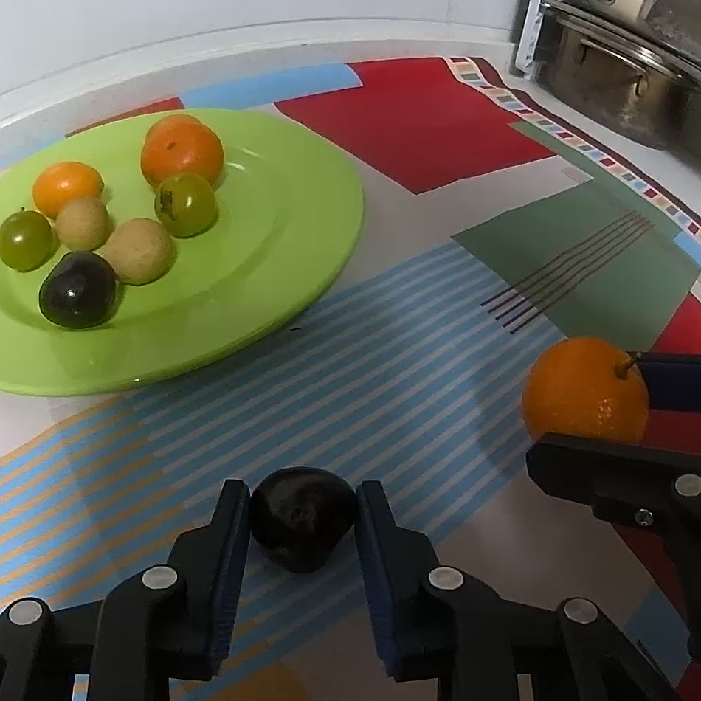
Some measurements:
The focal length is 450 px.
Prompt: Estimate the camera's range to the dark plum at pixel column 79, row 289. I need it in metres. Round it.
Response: Around 0.15 metres

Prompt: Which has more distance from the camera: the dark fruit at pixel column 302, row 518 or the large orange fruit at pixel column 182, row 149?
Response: The large orange fruit

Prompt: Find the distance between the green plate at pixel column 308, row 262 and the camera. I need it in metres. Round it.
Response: Around 0.17 metres

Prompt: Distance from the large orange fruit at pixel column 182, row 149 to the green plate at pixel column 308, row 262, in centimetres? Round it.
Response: Around 9 centimetres

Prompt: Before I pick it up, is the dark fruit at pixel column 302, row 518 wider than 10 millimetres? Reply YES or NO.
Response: YES

